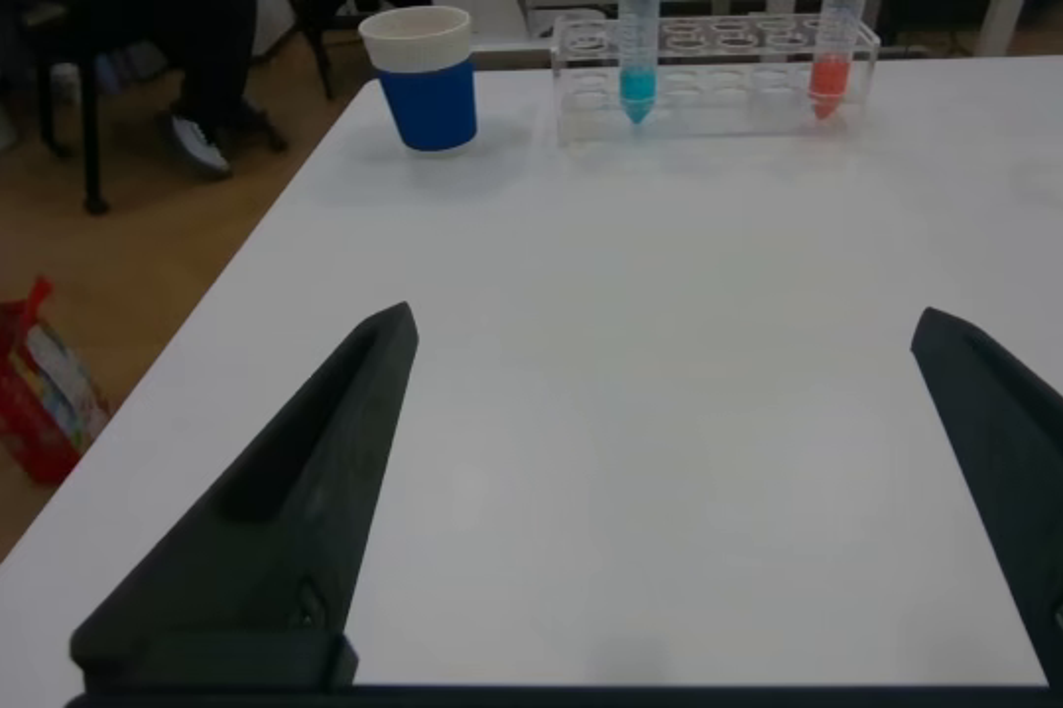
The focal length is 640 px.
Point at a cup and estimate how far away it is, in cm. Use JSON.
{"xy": [418, 38], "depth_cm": 41.5}
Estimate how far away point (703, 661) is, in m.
0.22
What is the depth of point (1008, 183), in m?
0.44
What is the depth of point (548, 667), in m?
0.22
